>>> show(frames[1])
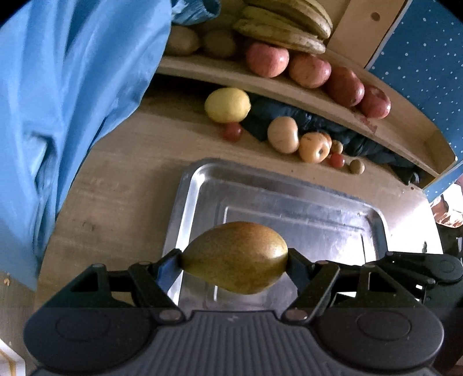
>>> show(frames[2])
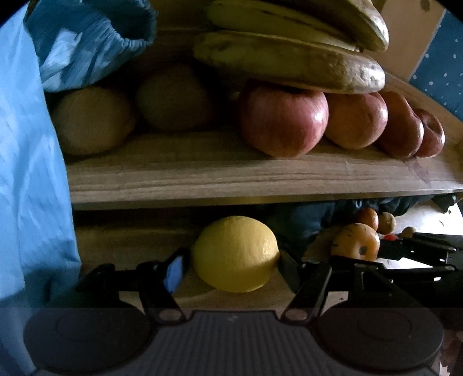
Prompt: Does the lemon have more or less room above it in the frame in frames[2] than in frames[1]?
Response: more

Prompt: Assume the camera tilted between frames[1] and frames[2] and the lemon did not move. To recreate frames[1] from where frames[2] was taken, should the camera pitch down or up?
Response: down

